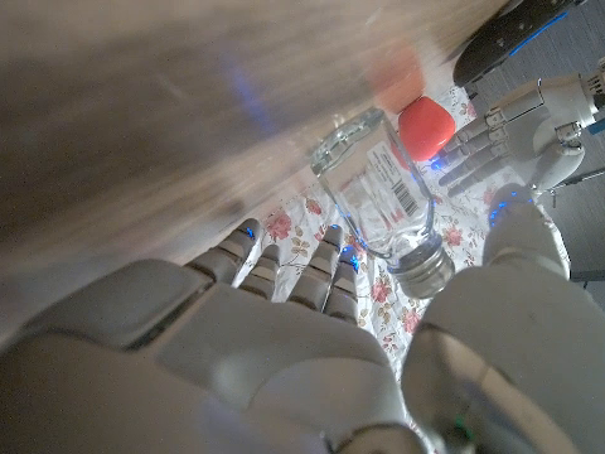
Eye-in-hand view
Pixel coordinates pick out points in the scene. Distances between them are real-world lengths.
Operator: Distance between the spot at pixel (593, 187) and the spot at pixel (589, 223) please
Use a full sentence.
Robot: Going straight from the spot at pixel (593, 187) to the spot at pixel (589, 223) covers 25.4 centimetres.
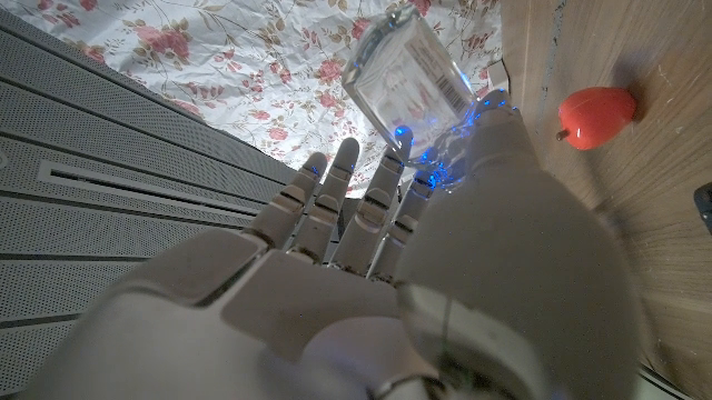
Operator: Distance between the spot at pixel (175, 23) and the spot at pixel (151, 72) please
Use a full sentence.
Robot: Going straight from the spot at pixel (175, 23) to the spot at pixel (151, 72) covers 15.4 centimetres.
